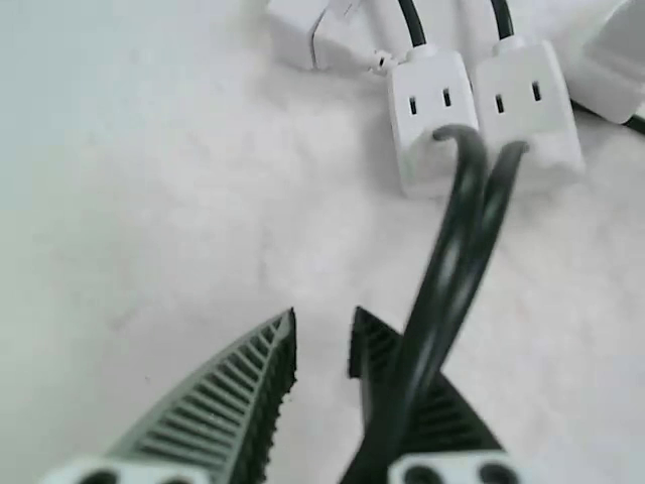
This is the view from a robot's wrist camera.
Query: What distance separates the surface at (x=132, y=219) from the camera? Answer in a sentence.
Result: That's 20.2cm.
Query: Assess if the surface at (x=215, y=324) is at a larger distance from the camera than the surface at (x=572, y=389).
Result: Yes
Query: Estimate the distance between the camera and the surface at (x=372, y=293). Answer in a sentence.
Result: I'd estimate 17.3cm.
